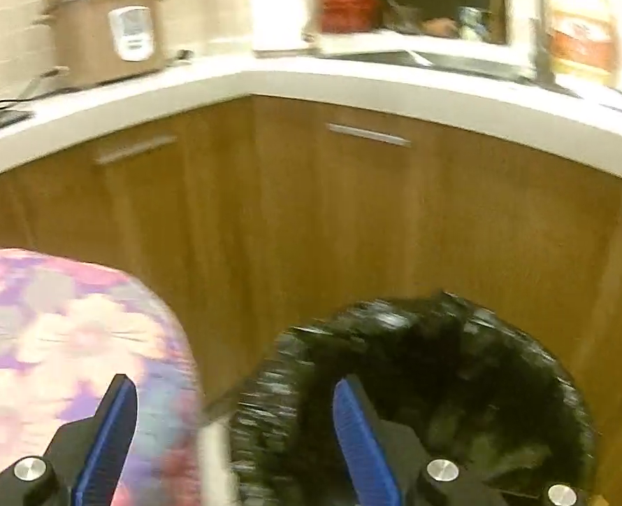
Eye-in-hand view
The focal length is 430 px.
**Between pixel (x=83, y=246) and pixel (x=252, y=445), which is nearer the lens?**
pixel (x=252, y=445)

**Between pixel (x=8, y=237) and pixel (x=146, y=156), which is nearer the lens?**
pixel (x=8, y=237)

**Between pixel (x=101, y=20) and pixel (x=277, y=18), which is nearer the lens?**
pixel (x=101, y=20)

